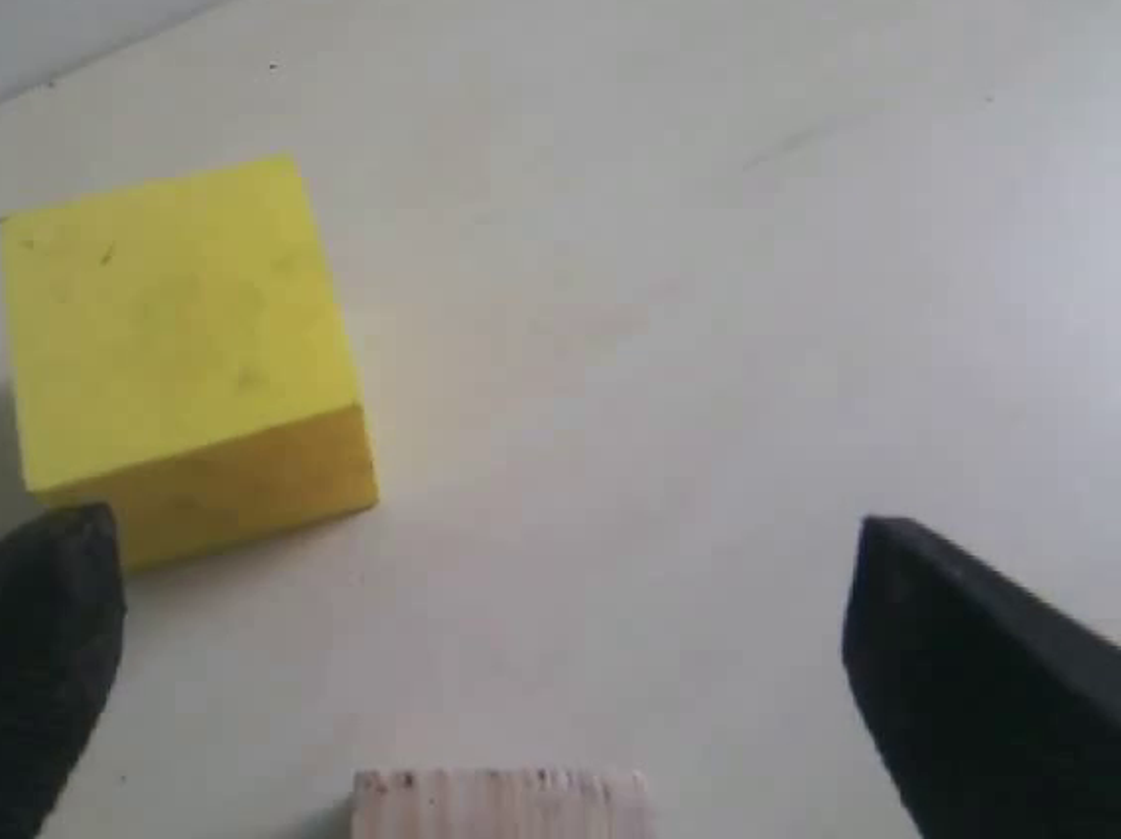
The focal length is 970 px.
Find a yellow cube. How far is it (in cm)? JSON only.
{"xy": [186, 390], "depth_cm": 17.9}
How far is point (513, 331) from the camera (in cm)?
25.6
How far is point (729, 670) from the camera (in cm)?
21.8
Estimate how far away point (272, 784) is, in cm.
20.2
